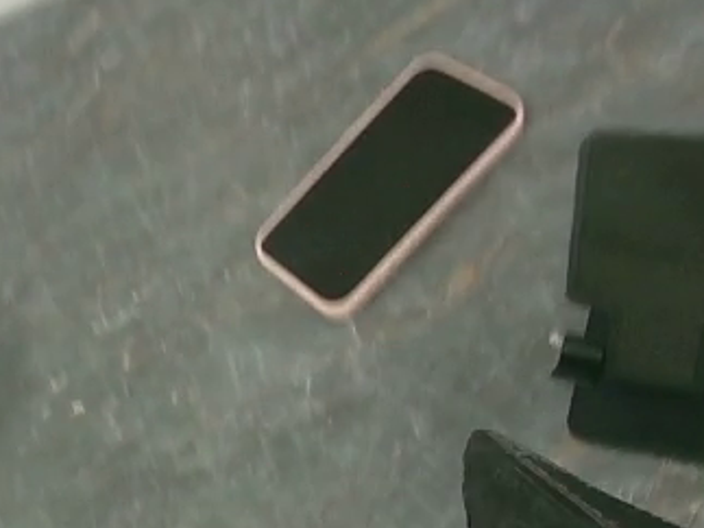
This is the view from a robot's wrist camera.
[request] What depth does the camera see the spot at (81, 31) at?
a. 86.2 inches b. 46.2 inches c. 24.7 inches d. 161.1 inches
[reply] c
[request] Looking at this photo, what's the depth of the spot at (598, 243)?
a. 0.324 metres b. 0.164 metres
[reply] a
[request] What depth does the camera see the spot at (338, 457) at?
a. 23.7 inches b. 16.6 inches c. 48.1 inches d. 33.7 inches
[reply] b
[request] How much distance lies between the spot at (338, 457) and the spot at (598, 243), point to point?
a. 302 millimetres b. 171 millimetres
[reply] b
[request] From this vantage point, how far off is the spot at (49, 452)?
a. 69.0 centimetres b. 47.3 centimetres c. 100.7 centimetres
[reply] b
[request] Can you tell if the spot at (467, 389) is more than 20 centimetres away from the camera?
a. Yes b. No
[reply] a
